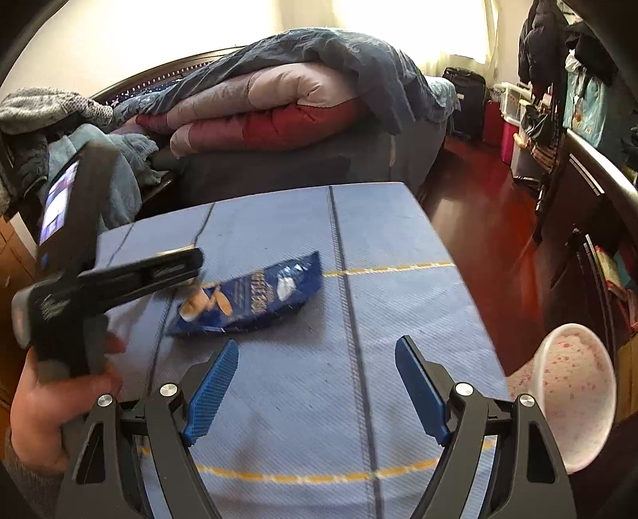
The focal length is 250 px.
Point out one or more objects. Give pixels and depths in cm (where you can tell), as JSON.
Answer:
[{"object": "blue snack wrapper", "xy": [255, 299], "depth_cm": 18.5}, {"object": "pink-speckled bowl", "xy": [574, 395]}]

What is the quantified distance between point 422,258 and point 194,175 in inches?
25.30

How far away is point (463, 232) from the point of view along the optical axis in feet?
3.18

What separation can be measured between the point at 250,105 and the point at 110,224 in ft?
1.48

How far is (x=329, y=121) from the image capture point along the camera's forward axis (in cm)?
32.3

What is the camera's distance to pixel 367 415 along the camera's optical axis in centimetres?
13.0

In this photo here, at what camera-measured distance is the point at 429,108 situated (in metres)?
0.56

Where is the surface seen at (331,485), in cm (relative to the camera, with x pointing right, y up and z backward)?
(0.9, -12.2, -10.2)

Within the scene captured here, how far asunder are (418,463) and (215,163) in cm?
63.7

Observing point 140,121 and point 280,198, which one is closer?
point 280,198

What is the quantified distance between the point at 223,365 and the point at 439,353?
139 millimetres

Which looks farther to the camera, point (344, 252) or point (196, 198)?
point (196, 198)

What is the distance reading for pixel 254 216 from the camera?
0.922ft

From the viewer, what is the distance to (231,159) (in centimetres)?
47.5

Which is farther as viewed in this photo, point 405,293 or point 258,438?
point 405,293

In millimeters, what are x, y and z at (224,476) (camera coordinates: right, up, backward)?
(-58, -127, -107)

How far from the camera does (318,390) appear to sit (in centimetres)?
14.5

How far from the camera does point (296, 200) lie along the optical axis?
29.6 cm
